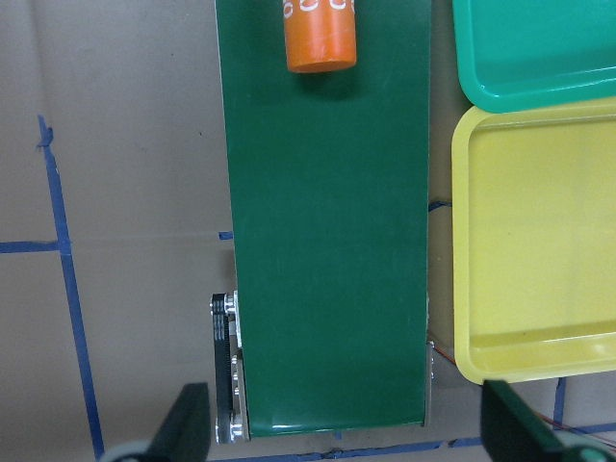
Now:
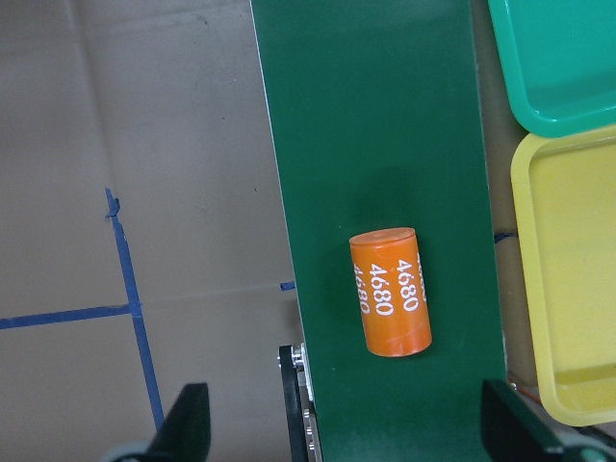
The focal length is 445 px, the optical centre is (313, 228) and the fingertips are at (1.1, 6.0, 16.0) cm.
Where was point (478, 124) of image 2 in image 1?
[426, 90]
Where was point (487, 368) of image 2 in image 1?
[410, 327]
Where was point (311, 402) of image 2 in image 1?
[239, 349]
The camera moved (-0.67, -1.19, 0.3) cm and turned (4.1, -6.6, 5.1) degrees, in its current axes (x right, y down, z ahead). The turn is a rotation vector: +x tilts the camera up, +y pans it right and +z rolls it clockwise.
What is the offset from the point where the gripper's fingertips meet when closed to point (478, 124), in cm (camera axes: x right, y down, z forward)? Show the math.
Same point in image 1: (426, 90)
Lens distortion: small
With the camera's turn undone = (426, 90) rotated by (-4.1, 6.6, -5.1) degrees = (468, 108)
Shift in y = 108 - 124 = -16 px
Pixels from centre = 108 - 228 = -120 px
Depth = (focal length * move down - pixels from centre * move ahead) / shift = (445 * (-1.19) - (-120) * 0.3) / (-16) = (-529.55 - (-36)) / (-16) = -493.55 / (-16) = 30.8 cm
Right of the camera = (x - centre x) * depth / focal length = (478 - 313) * 30.8 / 445 = 11.4 cm
Down from the camera = (y - centre y) * depth / focal length = (124 - 228) * 30.8 / 445 = -7.2 cm
Offset = (right, down, depth) - fingertips = (11.4, -7.2, 30.8) - (1.1, 6.0, 16.0) = (10.3, -13.2, 14.8) cm
Between the fingers? no
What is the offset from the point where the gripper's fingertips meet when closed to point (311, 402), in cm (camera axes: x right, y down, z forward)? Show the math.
Same point in image 1: (239, 349)
Lens distortion: small
With the camera's turn undone = (239, 349) rotated by (-4.1, 6.6, -5.1) degrees = (302, 386)
Shift in y = 386 - 402 = -16 px
Pixels from centre = 386 - 228 = 158 px
Depth = (focal length * move down - pixels from centre * move ahead) / shift = (445 * (-1.19) - 158 * 0.3) / (-16) = (-529.55 - 47.4) / (-16) = -576.95 / (-16) = 36.1 cm
Right of the camera = (x - centre x) * depth / focal length = (311 - 313) * 36.1 / 445 = -0.2 cm
Down from the camera = (y - centre y) * depth / focal length = (402 - 228) * 36.1 / 445 = 14.1 cm
Offset = (right, down, depth) - fingertips = (-0.2, 14.1, 36.1) - (1.1, 6.0, 16.0) = (-1.3, 8.1, 20.1) cm
Between the fingers? no
